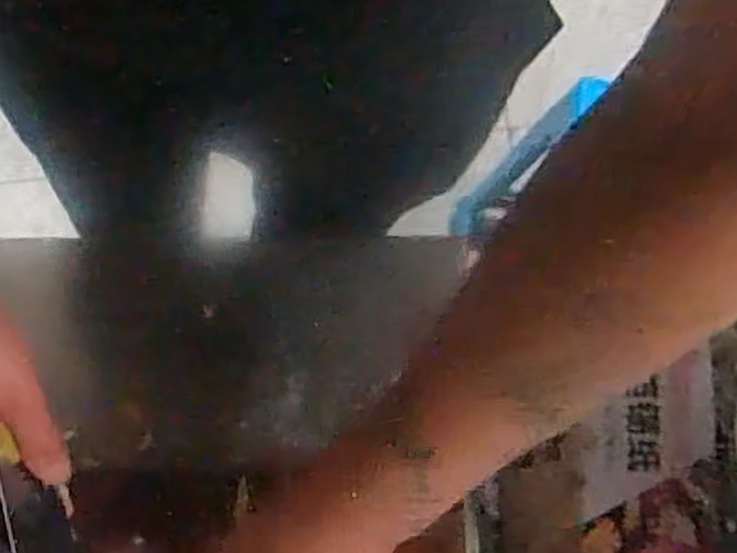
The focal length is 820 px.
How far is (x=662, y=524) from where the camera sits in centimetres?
48.8

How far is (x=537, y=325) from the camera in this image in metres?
0.367

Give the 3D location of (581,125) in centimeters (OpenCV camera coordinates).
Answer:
(7.6, -5.4, 35.1)

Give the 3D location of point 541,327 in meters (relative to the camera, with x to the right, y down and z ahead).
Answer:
(0.069, 0.024, 0.367)

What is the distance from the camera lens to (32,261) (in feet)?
1.461

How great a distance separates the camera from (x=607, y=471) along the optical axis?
0.493 m

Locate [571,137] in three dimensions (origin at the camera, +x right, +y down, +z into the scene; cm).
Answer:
(7.4, -5.0, 35.4)

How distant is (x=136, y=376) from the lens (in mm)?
466

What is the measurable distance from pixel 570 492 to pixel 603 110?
0.246 meters

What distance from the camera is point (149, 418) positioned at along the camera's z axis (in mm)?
461

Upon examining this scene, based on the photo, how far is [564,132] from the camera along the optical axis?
35.5cm

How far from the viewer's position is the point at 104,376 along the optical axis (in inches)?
18.25

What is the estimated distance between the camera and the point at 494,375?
1.231 ft
